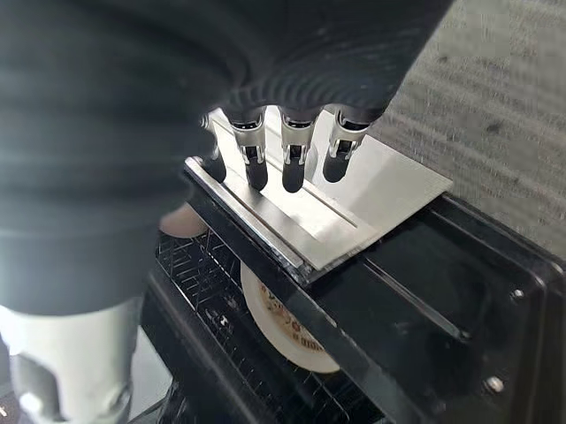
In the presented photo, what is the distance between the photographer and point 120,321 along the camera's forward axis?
0.06m

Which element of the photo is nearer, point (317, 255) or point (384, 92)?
point (384, 92)

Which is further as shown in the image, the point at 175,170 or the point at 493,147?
the point at 493,147

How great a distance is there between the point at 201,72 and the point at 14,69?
3.0cm

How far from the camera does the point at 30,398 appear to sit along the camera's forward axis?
0.07 m

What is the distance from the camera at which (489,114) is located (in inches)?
20.48

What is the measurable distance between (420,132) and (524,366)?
1.766 ft

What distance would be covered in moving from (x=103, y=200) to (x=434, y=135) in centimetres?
67.1

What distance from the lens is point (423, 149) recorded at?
59.7 cm

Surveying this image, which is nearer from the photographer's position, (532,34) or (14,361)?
(14,361)

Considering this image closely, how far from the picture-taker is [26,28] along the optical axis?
1.55 inches

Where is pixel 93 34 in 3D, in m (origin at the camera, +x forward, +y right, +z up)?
(0.042, -0.027, 0.029)

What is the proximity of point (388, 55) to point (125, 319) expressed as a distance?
0.09 meters

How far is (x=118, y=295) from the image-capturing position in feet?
0.20

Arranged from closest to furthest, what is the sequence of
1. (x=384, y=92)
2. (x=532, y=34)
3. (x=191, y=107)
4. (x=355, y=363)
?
1. (x=191, y=107)
2. (x=384, y=92)
3. (x=355, y=363)
4. (x=532, y=34)

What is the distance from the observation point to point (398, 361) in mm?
140

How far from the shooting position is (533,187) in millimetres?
506

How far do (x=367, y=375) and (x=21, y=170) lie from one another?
0.482ft

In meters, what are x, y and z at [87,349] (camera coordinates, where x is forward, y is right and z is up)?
(0.061, -0.040, -0.027)

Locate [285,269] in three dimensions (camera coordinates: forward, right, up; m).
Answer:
(0.163, 0.009, -0.026)

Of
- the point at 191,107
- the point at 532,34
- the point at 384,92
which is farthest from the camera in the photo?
the point at 532,34

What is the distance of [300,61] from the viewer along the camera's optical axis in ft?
0.22

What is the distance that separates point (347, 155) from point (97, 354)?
137 mm
